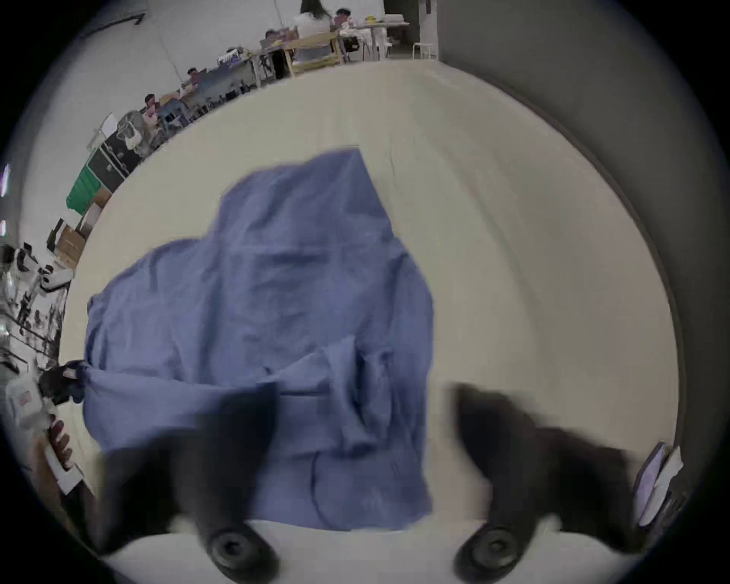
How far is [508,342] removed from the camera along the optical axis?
13.1 centimetres

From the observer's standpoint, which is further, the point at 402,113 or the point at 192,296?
the point at 402,113

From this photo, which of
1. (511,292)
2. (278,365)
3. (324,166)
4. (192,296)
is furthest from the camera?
(324,166)

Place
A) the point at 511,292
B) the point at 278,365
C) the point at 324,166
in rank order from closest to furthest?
the point at 278,365 < the point at 511,292 < the point at 324,166

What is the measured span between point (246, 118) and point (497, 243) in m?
0.59

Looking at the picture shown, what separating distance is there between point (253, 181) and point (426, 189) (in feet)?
0.69

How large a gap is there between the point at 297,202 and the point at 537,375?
0.854ft

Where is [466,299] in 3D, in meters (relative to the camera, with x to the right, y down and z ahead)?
(0.074, 0.005, 0.146)

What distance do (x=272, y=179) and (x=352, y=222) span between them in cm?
13.1

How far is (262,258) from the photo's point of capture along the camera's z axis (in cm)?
17.7

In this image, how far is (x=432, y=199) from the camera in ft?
0.60

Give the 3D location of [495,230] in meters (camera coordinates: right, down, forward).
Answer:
(0.115, -0.055, 0.163)

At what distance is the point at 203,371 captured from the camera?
12.9 centimetres

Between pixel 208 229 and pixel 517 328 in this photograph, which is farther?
pixel 208 229

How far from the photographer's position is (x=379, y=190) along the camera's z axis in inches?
7.59

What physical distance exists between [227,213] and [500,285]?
0.29 meters

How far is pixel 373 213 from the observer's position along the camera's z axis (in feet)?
0.61

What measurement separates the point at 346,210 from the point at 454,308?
126 mm

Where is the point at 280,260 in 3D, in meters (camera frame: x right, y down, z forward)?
(-0.073, -0.028, 0.177)

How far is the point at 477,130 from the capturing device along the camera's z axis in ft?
0.74

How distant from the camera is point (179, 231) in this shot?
22.5cm

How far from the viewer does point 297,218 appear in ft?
0.63

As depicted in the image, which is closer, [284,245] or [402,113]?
[284,245]
